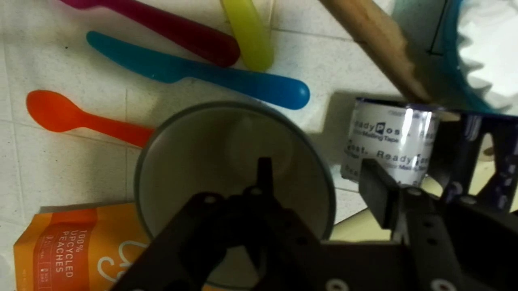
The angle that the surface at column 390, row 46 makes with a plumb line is 88 deg.
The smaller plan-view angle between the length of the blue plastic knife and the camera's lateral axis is 12 deg.
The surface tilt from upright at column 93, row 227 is 28 deg.
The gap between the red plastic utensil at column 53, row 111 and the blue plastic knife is 4.0 cm.
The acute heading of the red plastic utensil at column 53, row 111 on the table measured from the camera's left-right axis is 16 deg.
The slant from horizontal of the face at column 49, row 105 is 2 deg.
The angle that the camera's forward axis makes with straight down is 19 deg.
